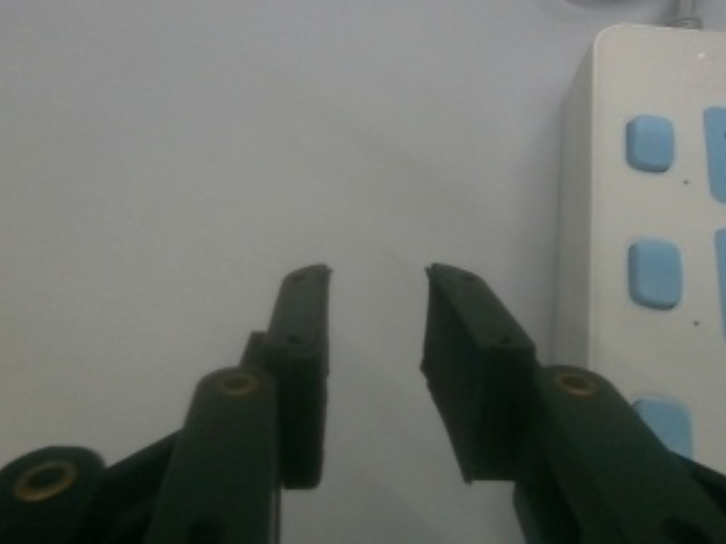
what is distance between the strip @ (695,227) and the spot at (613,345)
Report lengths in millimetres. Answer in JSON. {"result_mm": 43}
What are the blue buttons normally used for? They are normally used to switch power outlets on and off.
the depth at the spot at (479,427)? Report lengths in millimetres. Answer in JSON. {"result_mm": 77}
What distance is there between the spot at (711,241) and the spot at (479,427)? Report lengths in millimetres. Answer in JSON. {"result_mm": 100}
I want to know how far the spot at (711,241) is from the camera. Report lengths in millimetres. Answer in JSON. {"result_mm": 136}
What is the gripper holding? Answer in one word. Nothing
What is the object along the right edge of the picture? It is a white power strip with blue switches.
